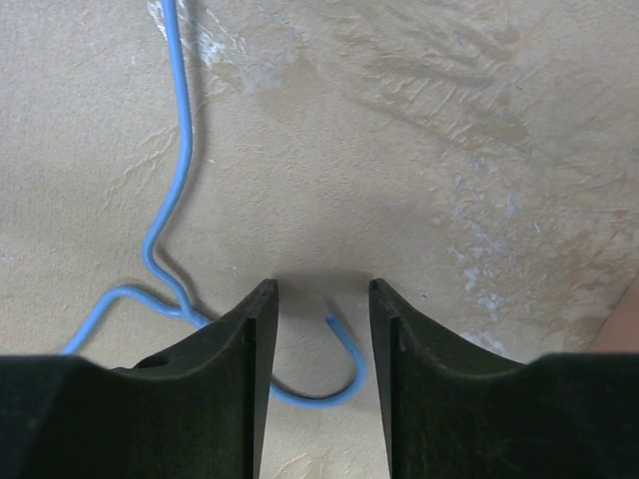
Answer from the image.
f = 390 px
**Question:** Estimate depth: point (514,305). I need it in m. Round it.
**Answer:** It's 0.16 m away.

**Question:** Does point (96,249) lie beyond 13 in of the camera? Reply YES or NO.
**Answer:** NO

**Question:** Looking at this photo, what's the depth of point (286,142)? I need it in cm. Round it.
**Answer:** 13 cm.

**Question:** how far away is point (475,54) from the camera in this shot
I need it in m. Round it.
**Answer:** Close to 0.13 m.

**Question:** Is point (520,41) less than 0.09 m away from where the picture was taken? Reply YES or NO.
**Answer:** NO

